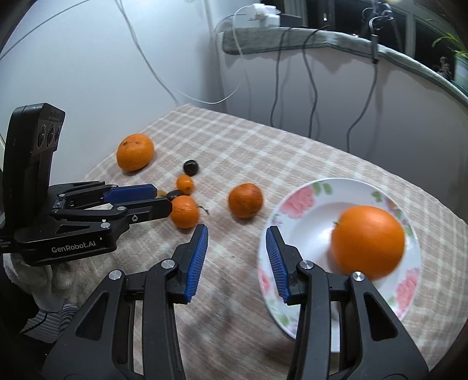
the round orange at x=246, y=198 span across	0.037 m
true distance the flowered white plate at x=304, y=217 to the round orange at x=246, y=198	0.064 m
